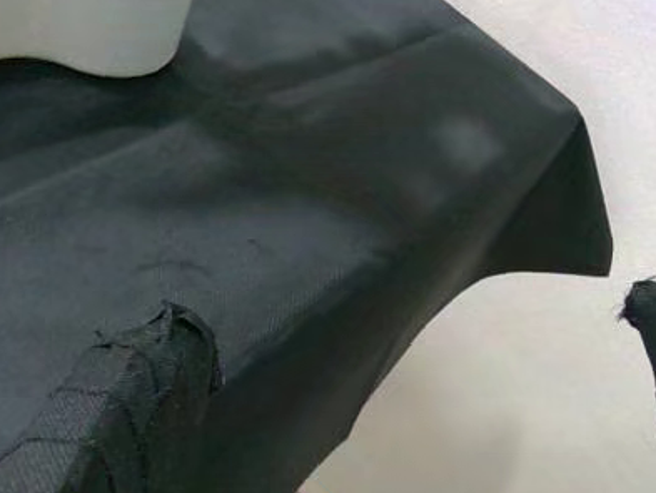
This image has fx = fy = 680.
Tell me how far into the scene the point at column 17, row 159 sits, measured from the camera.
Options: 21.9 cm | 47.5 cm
21.9 cm
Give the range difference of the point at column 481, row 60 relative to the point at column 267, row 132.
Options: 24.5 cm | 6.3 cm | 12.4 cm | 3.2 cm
12.4 cm
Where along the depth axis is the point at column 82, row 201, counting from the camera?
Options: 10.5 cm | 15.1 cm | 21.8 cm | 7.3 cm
21.8 cm
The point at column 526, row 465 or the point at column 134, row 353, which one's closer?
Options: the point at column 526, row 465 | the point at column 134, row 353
the point at column 134, row 353
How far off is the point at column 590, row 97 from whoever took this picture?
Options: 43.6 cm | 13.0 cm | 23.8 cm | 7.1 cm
43.6 cm
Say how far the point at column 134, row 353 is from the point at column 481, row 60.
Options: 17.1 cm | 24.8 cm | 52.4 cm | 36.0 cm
36.0 cm
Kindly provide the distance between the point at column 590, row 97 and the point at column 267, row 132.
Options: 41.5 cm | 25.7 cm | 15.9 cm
25.7 cm
